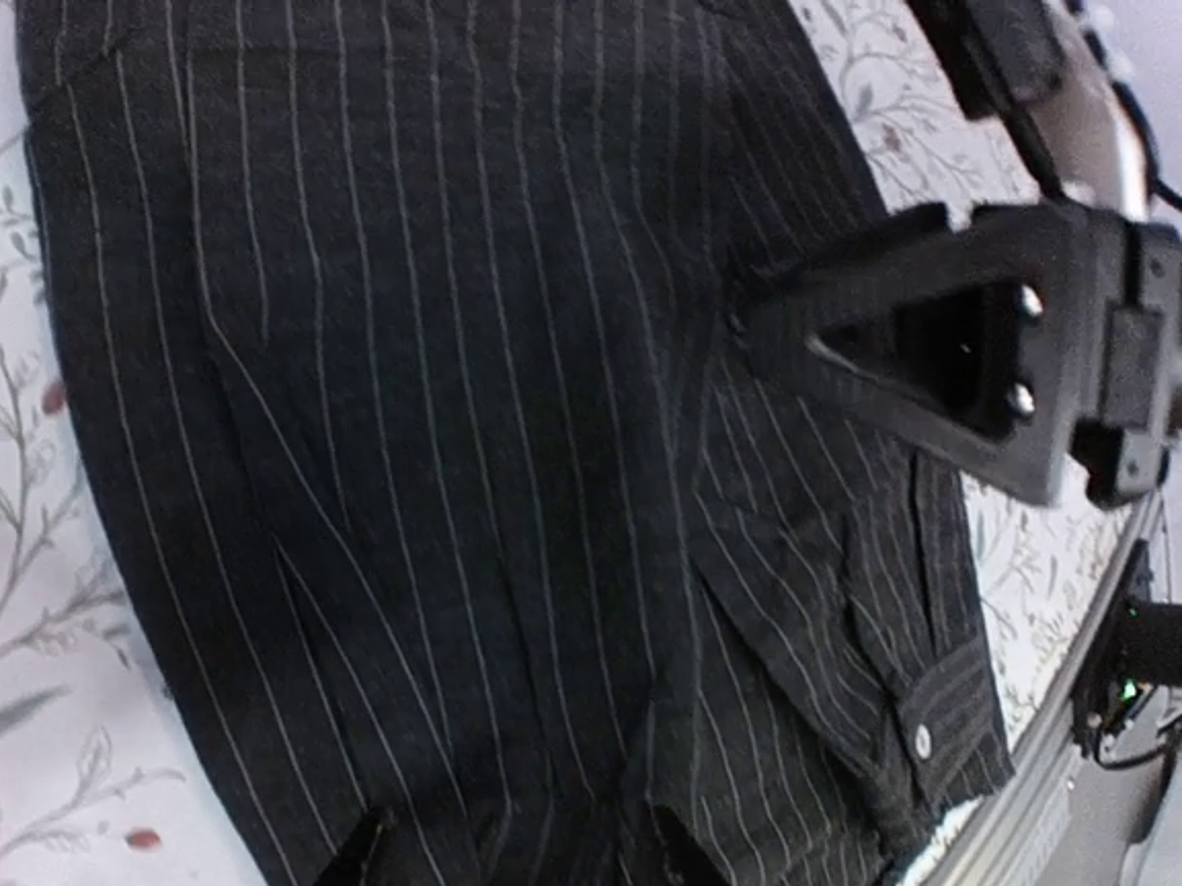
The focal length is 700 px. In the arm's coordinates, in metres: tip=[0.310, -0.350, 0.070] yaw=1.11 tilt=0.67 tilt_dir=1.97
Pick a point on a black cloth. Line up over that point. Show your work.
Black cloth: pixel (491, 569)
Where the gripper would land: (395, 726)
Gap right in the picture ~ 0.022 m
Gap up in the picture ~ 0.036 m
Picture right, in the arm's axes = (cos(yaw), sin(yaw)) = (cos(1.11), sin(1.11)) = (0.445, 0.896)
Picture up, in the arm's axes = (-sin(yaw), cos(yaw)) = (-0.896, 0.445)
Move = gap right * picture right + gap up * picture up = 0.022 * (0.445, 0.896) + 0.036 * (-0.896, 0.445) = (-0.022, 0.036) m
New position = tip + move = (0.310, -0.350) + (-0.022, 0.036) = (0.288, -0.314) m
Distance to move = sqrt((-0.022)**2 + 0.036**2) = 0.042 m
Already lined up (within 0.02 m)? 0.042 >= 0.02, so no
